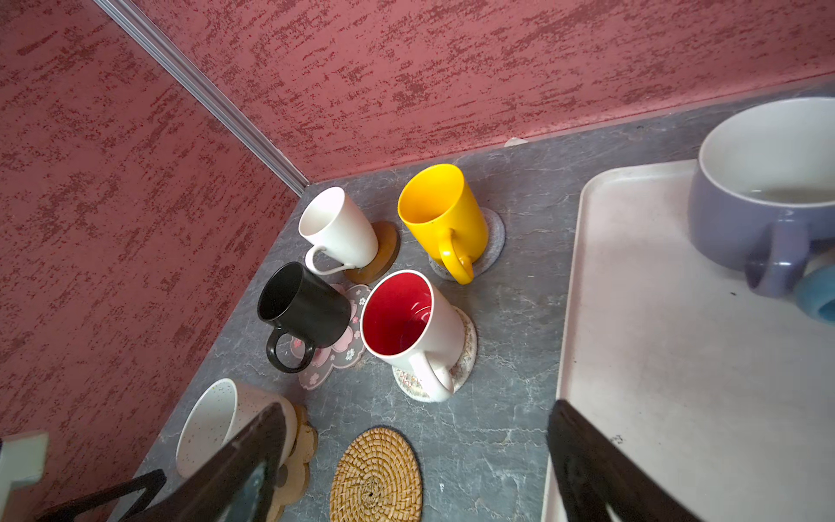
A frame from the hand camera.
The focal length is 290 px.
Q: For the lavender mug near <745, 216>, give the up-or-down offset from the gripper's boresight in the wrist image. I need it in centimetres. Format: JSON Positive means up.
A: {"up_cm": 2.2}
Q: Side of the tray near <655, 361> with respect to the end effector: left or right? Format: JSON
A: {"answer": "right"}
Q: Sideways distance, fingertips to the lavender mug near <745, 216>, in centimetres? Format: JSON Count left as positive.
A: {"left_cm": -21.7}
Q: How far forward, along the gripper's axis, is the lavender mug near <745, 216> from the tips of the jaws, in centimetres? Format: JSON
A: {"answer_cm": 11.4}
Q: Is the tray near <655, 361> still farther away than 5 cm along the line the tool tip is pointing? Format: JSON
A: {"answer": true}
